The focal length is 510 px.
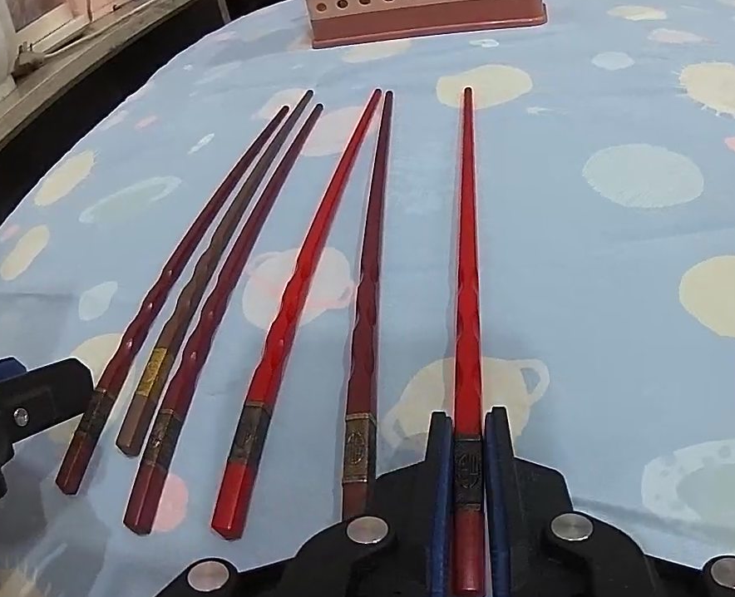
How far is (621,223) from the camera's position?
0.162m

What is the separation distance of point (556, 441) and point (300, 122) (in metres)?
0.227

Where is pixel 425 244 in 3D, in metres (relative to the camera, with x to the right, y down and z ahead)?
(0.020, -0.019, 0.180)

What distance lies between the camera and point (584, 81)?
0.782 feet

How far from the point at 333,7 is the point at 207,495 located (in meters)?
0.350

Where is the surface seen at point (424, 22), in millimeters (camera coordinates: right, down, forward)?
(34, -202, 339)

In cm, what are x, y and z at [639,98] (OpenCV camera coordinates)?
(13.1, -10.2, 21.6)

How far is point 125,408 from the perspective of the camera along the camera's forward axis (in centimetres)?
16.5

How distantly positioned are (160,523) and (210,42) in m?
0.519

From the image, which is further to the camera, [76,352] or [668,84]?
[668,84]

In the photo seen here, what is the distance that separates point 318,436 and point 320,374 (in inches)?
0.84

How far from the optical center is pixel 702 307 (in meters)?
0.129

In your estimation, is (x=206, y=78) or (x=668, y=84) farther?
(x=206, y=78)

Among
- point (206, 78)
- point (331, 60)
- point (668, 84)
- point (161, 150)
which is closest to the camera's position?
point (668, 84)

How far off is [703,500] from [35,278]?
1.044 feet

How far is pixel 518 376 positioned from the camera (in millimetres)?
134

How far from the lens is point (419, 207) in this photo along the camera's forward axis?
19.5 centimetres

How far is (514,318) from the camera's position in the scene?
14.8cm

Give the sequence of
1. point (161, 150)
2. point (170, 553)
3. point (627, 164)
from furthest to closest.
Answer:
point (161, 150) → point (627, 164) → point (170, 553)

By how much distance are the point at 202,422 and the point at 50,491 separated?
70 mm

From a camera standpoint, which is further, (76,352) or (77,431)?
(76,352)

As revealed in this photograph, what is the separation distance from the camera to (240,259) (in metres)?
0.201

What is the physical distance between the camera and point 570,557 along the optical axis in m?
0.067
